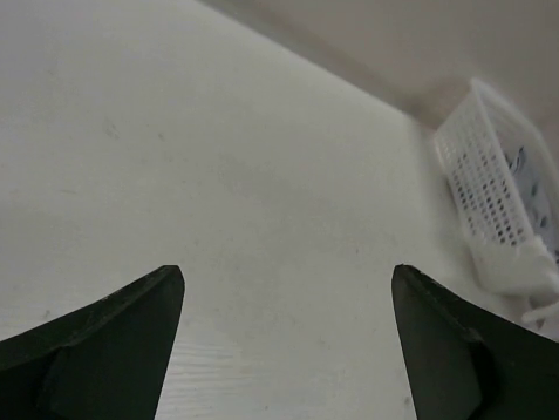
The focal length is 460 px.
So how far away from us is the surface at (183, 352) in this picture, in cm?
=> 31.8 centimetres
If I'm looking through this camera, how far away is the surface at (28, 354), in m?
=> 0.078 metres
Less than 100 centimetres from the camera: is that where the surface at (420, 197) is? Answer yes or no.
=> Yes
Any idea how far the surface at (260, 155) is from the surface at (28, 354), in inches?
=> 15.4 inches
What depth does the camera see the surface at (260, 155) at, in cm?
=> 46.2 centimetres
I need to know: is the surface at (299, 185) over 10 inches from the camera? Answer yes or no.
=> Yes
